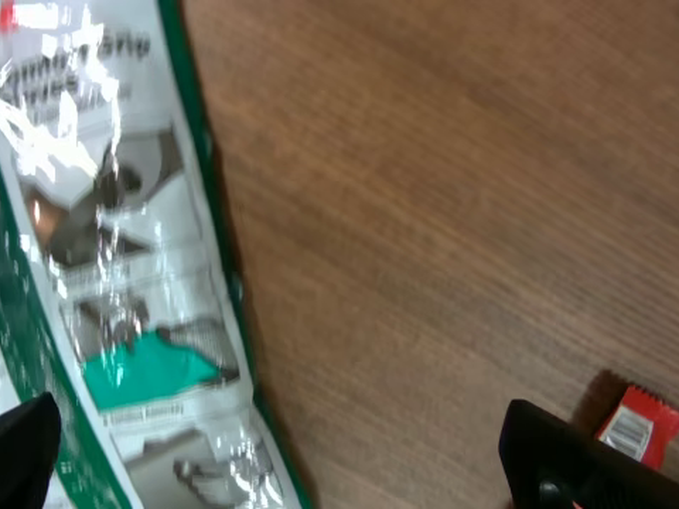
- the red packet left or right of hand: right
- depth of the red packet: 6.1 inches
- wrist frame vert delta from the gripper's centerline to the red packet: 1.9 inches down
